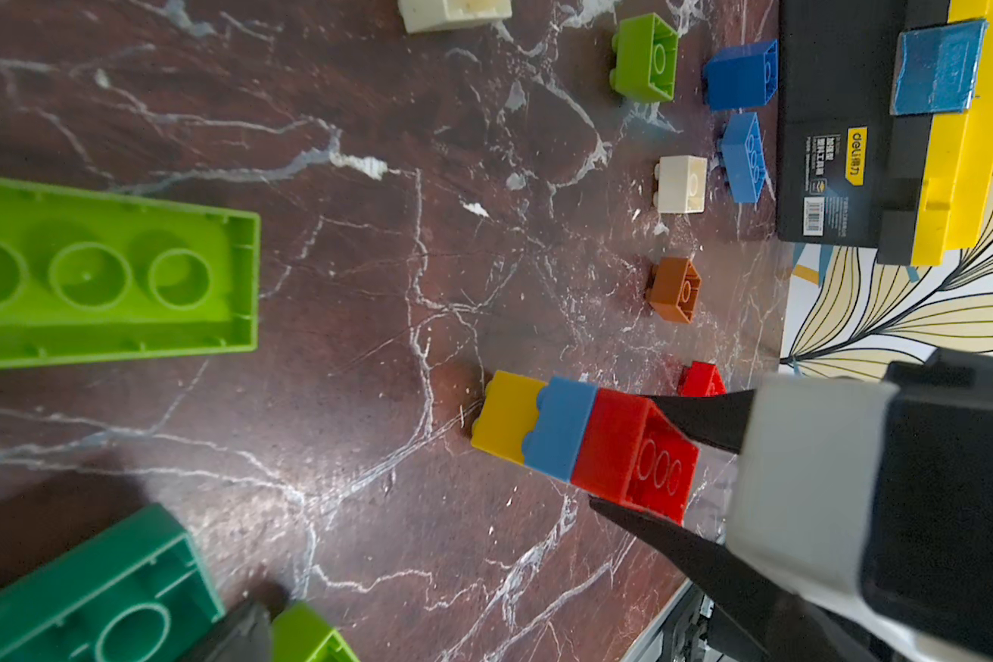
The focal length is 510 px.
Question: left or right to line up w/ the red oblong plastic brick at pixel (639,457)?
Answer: right

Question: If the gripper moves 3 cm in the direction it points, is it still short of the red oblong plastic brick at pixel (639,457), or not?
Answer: yes

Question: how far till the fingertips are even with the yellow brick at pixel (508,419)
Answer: 103 mm

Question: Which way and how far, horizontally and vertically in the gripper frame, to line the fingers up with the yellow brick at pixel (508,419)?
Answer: left by 5 mm, down by 34 mm

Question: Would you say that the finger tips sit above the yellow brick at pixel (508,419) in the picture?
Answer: no

